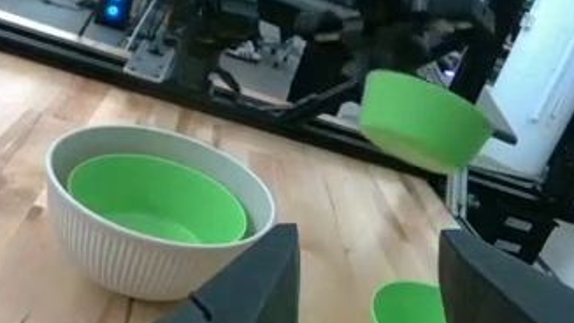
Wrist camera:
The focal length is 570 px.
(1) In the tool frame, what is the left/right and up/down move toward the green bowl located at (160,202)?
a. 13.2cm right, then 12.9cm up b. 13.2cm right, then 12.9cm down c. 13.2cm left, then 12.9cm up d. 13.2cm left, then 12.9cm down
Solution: d
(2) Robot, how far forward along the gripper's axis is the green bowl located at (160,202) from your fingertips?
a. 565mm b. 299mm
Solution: b
